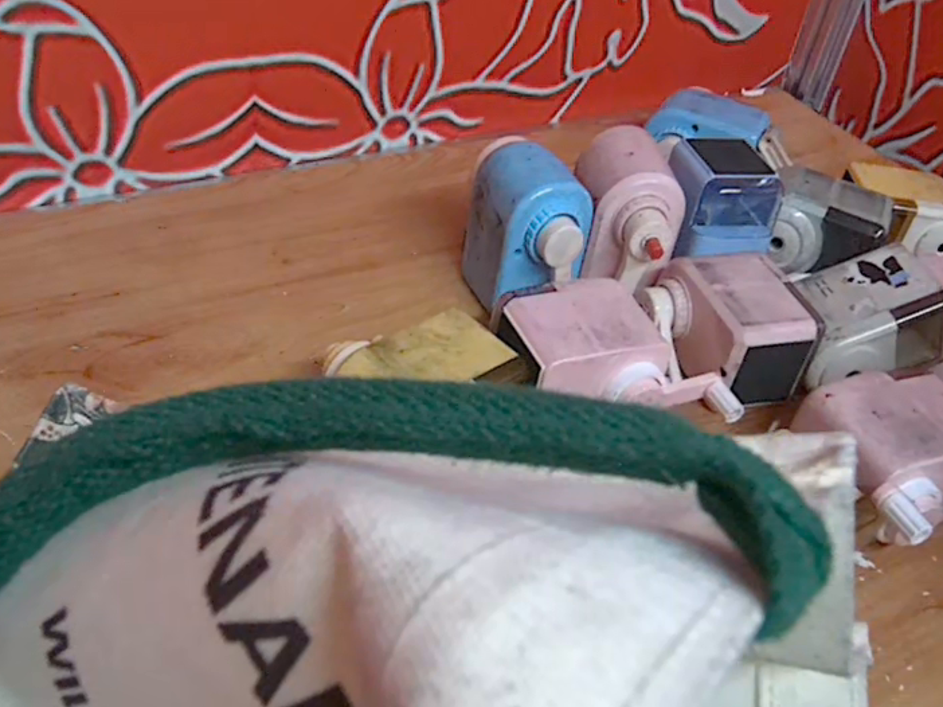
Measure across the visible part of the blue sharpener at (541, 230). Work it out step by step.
Real size ≈ 7.0 cm
Edges: (469, 219), (586, 238)
Apparent size = √((586 − 469)² + (238 − 219)²) = 119 px
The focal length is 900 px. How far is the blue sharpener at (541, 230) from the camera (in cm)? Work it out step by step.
Depth = focal length × real size ÷ apparent size = 900 × 7.0 ÷ 119 = 52.9 cm
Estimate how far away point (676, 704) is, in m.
0.090
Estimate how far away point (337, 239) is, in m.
0.580
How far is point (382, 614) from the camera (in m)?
0.102
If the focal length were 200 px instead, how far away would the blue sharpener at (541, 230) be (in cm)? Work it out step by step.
Depth = focal length × real size ÷ apparent size = 200 × 7.0 ÷ 119 = 11.8 cm
